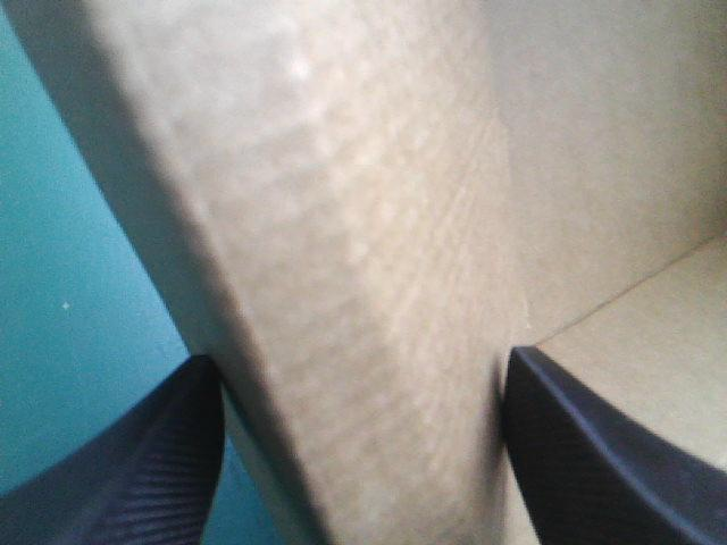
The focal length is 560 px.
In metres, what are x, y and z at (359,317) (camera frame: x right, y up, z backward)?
(0.000, -0.010, -0.080)

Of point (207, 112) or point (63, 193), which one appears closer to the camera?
point (207, 112)

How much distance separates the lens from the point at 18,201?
0.349m

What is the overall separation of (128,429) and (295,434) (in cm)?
2.6

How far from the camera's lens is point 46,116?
37.1 cm

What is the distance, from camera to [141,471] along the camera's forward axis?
7.8cm

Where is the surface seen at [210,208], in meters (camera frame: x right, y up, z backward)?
(-0.018, 0.004, -0.070)

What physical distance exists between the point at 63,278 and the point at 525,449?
31.2 cm

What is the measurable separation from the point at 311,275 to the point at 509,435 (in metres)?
0.065

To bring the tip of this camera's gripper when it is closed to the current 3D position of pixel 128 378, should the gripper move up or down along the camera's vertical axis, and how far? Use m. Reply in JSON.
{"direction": "down", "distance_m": 0.046}

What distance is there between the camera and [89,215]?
1.166ft

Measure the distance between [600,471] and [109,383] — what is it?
30.6cm

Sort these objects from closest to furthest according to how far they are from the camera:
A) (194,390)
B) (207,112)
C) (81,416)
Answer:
(207,112) → (194,390) → (81,416)

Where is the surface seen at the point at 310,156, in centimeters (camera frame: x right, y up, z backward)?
(-0.6, 1.1, -7.1)

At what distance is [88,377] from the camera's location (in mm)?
322

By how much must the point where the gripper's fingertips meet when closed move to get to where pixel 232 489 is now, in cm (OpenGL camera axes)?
(-7.2, -10.5, -19.5)

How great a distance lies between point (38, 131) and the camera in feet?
1.204

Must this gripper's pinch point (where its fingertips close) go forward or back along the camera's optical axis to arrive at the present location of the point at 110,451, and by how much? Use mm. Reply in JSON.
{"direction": "back", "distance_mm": 40}

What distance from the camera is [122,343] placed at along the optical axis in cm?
33.2

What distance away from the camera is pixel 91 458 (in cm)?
7.9

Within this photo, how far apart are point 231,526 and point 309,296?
0.282 meters

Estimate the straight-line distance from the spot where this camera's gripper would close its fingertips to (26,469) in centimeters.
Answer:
26.8

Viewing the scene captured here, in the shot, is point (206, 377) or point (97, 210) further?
point (97, 210)

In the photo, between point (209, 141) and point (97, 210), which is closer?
point (209, 141)

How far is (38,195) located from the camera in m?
0.353

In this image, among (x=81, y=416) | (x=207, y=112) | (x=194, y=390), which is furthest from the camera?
(x=81, y=416)

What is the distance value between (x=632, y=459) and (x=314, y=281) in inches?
1.91
